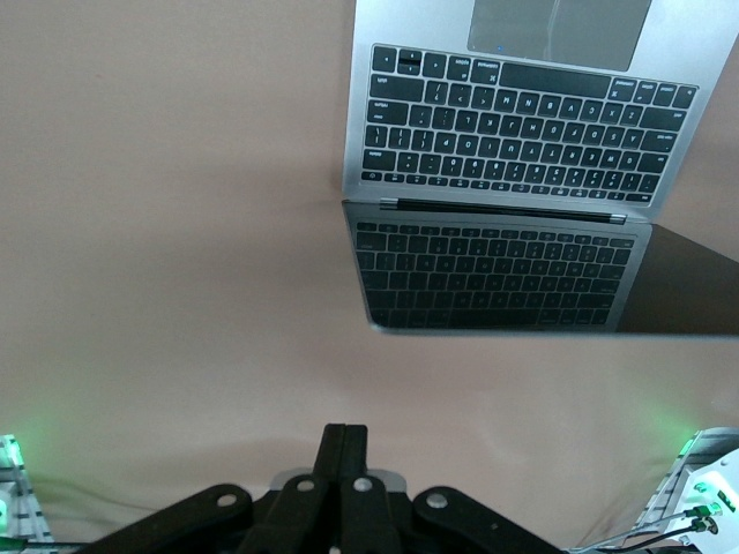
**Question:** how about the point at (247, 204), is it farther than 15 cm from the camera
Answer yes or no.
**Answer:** yes

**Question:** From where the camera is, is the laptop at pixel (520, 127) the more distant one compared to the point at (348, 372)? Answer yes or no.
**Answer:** no

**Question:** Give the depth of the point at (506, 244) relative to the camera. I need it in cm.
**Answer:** 32.4 cm

